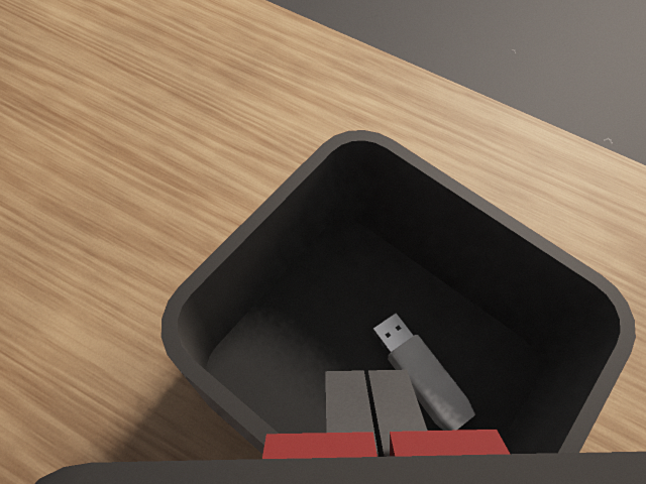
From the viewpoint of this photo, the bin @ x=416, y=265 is 9.2 inches away.
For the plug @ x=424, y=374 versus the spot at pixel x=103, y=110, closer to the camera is the plug @ x=424, y=374.
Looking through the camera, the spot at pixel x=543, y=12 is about 12.7 inches away.
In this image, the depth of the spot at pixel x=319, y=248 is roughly 9.3 inches.
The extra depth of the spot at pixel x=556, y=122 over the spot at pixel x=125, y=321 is 2.5 inches.
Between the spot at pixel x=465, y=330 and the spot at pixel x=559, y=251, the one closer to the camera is the spot at pixel x=559, y=251.
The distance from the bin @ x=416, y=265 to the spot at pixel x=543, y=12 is 7.7 inches.
